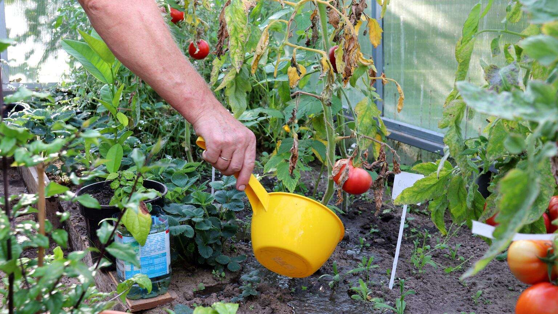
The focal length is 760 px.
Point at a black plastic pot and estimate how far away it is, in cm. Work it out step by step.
Pixel: (112, 210)
Endpoints: (84, 217), (165, 185)
Apparent span = √((165 − 84)² + (217 − 185)²) = 87 px
True span ≈ 18.7 cm
Depth = focal length × true span ÷ apparent span = 760 × 18.7 ÷ 87 = 163.4 cm
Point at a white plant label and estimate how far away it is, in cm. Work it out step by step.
Pixel: (396, 190)
Endpoints: (390, 289), (406, 172)
Apparent span = √((406 − 390)² + (289 − 172)²) = 118 px
True span ≈ 24.7 cm
Depth = focal length × true span ÷ apparent span = 760 × 24.7 ÷ 118 = 159.1 cm
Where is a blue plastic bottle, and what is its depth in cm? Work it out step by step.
Pixel: (148, 257)
Endpoints: (143, 298), (154, 209)
Apparent span = √((154 − 143)² + (298 − 209)²) = 90 px
True span ≈ 17.8 cm
Depth = focal length × true span ÷ apparent span = 760 × 17.8 ÷ 90 = 150.3 cm
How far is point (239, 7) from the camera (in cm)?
140.2
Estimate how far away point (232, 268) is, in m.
1.640
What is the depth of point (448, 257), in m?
1.753
